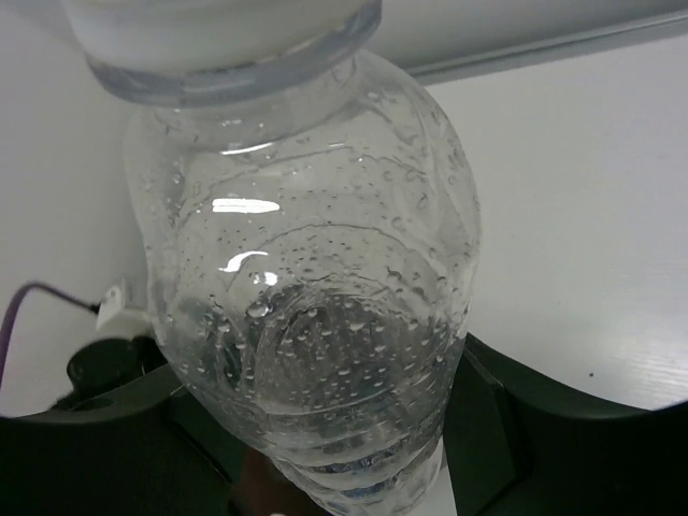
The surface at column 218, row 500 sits 4 inches from the camera.
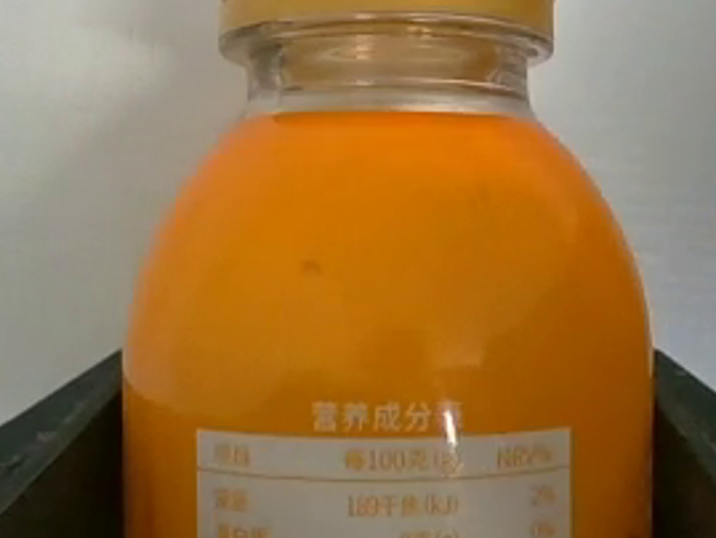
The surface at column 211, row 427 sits 4 inches from the camera.
